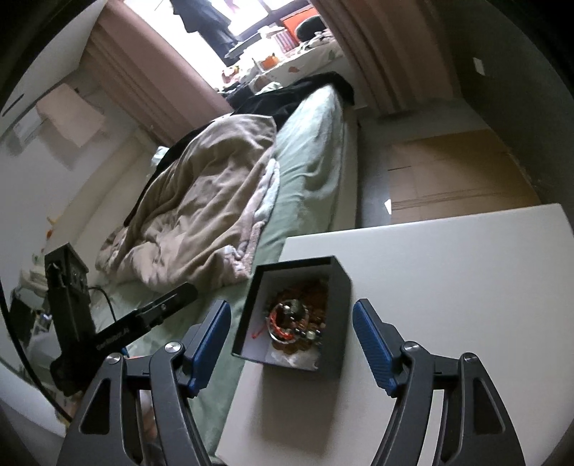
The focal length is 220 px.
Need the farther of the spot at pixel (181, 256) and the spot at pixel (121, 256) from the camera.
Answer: the spot at pixel (121, 256)
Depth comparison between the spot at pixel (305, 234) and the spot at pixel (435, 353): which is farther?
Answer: the spot at pixel (305, 234)
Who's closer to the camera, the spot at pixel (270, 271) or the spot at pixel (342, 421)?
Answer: the spot at pixel (342, 421)
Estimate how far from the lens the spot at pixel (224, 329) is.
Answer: 0.104 metres
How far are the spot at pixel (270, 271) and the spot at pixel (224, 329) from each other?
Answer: 0.168 metres
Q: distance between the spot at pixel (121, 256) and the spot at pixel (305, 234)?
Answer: 0.947 metres
